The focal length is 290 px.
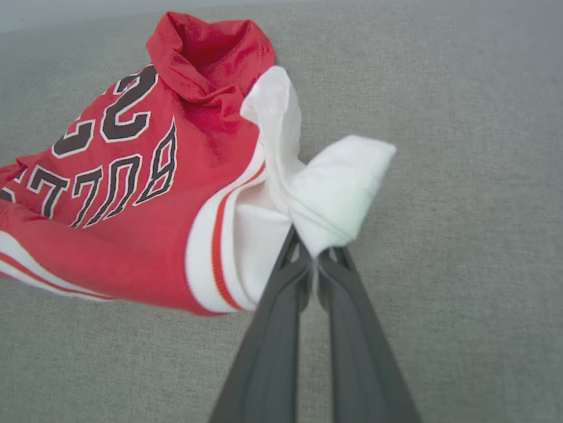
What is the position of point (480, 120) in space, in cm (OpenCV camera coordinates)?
(15.7, -7.3, 21.0)

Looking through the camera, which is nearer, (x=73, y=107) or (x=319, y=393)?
(x=319, y=393)

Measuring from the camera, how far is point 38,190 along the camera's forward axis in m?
0.238

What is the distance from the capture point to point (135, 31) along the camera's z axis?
34.9 cm

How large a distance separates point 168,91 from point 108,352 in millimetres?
200

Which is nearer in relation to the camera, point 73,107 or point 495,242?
point 495,242

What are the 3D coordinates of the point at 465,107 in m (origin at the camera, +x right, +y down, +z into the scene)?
(0.149, -0.084, 0.217)

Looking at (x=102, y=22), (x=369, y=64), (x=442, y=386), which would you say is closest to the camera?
(x=442, y=386)

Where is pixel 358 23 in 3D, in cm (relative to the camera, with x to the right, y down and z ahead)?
(7.8, -19.4, 28.4)

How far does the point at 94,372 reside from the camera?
203 millimetres

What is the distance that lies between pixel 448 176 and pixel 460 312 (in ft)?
0.307

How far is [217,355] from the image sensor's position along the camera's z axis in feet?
0.617

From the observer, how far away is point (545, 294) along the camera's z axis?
16.0 cm

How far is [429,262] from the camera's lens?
17.8cm

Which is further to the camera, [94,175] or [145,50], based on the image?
[145,50]

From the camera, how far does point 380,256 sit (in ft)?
0.609

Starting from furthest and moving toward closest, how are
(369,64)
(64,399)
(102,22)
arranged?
1. (102,22)
2. (369,64)
3. (64,399)

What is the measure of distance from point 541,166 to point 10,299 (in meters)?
0.415

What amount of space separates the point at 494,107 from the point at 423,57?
7.9cm

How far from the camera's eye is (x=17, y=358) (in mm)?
219

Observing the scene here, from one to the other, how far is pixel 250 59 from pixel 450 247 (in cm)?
23.7

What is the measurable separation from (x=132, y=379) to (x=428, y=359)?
19.0cm

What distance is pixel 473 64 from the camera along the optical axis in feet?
0.769
